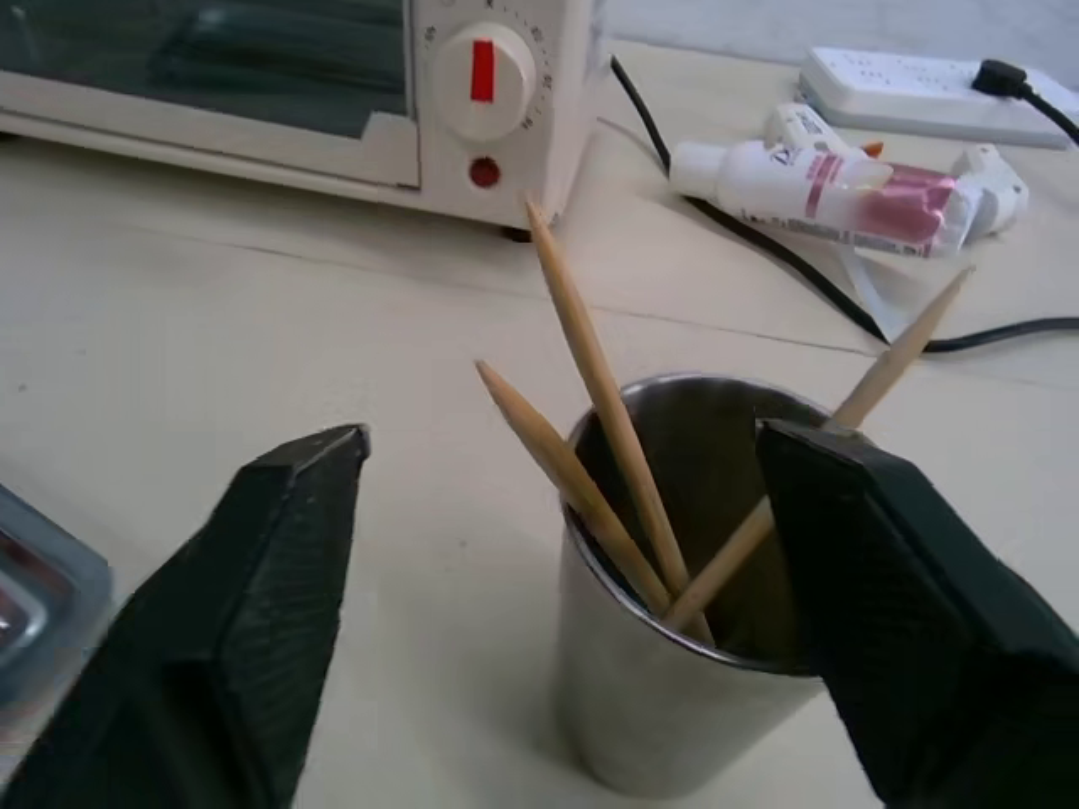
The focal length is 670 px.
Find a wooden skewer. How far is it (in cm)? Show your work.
Pixel: (542, 439)
Edge pixels: (485, 363), (667, 606)
Span in pixels = sqrt((667 - 485)**2 + (606 - 363)**2) = 304 px
Actual span ~ 5.4 cm
Depth = focal length * actual span / span in pixels = 670 * 5.4 / 304 = 11.9 cm
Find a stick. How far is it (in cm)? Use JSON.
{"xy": [570, 310], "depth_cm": 11.1}
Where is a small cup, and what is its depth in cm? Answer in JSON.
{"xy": [661, 708], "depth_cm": 11.5}
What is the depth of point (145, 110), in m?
0.303
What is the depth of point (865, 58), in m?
0.495
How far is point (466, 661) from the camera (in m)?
0.174
